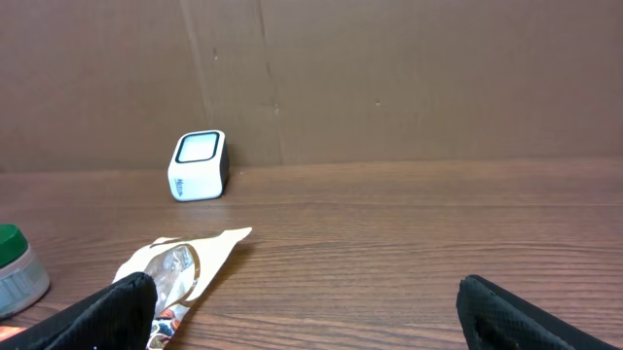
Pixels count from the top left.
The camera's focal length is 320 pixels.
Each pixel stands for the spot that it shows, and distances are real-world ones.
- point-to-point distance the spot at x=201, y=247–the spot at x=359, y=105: 37 cm
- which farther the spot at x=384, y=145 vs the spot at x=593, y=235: The spot at x=384, y=145
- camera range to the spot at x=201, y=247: 36 cm
